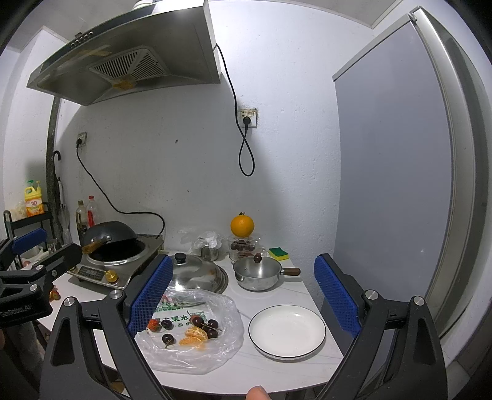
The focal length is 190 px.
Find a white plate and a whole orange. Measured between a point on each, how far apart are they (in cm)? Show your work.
White plate: at (282, 332), depth ≈ 37.3 cm
Whole orange: at (241, 224), depth ≈ 72.3 cm
Offset in the image plane ≈ 25.3 cm
Depth offset = 72.3 − 37.3 = 35.0 cm
Total distance = √(offset in the image plane² + depth offset²) = √(25.3² + 35.0²) = 43.2 cm
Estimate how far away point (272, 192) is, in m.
0.864
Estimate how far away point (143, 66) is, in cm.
58.5
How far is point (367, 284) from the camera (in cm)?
44.7
